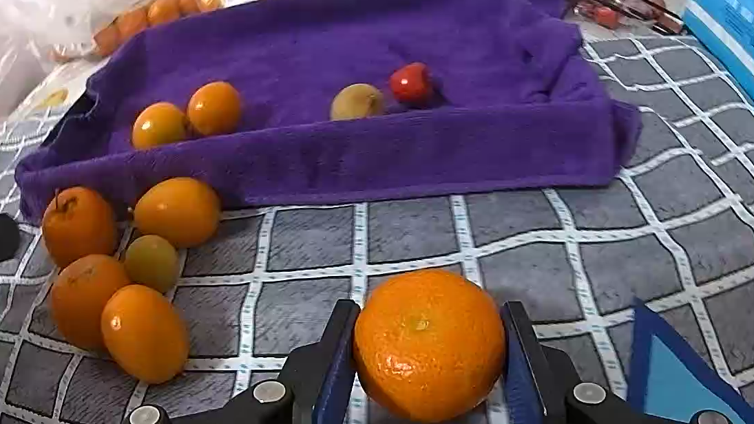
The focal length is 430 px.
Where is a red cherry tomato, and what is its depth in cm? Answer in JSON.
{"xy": [412, 88], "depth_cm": 21.8}
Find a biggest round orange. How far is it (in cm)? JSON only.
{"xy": [427, 336], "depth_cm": 9.2}
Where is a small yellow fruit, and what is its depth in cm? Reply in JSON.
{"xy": [151, 262], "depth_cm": 14.3}
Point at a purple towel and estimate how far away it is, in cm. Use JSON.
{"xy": [526, 113], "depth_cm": 16.9}
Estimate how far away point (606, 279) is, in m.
0.15
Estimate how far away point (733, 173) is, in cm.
18.0
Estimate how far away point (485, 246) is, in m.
0.16
